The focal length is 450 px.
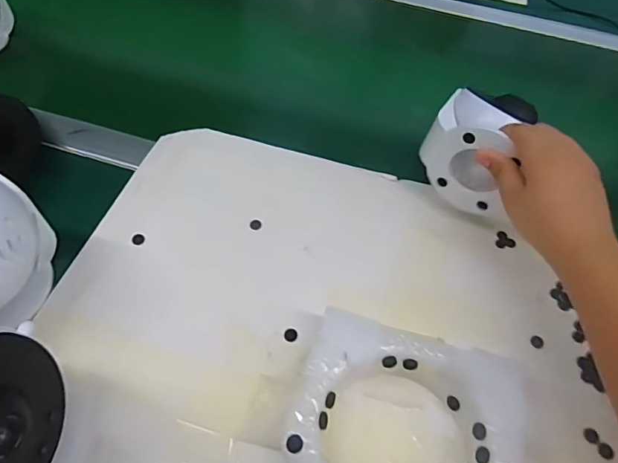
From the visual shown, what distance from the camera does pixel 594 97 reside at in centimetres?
133.7

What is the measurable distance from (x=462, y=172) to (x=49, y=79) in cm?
136.1

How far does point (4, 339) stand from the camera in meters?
0.257

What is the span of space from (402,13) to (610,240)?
109.1cm

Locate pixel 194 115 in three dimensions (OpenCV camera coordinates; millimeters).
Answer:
(-378, -388, 1455)

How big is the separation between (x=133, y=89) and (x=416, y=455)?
1.357 metres

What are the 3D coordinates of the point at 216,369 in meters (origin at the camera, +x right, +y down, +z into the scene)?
(-0.068, 0.100, 0.348)

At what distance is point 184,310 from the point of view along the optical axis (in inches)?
14.65

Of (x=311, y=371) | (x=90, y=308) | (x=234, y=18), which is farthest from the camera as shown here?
(x=234, y=18)

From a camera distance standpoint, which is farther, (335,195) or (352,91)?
(352,91)

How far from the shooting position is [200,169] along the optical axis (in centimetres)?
44.4

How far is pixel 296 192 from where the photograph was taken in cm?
43.3

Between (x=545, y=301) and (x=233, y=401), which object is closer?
(x=233, y=401)

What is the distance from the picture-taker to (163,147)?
45.8 cm

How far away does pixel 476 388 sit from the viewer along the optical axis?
314 mm

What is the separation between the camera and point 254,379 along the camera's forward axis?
0.341 m

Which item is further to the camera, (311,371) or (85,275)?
(85,275)

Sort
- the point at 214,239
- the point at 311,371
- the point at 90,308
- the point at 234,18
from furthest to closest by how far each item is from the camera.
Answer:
the point at 234,18, the point at 214,239, the point at 90,308, the point at 311,371

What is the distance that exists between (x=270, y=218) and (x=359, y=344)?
153 mm

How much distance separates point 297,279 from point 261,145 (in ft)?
0.517

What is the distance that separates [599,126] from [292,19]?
3.350ft

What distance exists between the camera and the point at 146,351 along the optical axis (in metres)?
0.351

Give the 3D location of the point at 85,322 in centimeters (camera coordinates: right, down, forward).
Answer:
(-17.1, 6.8, 35.9)
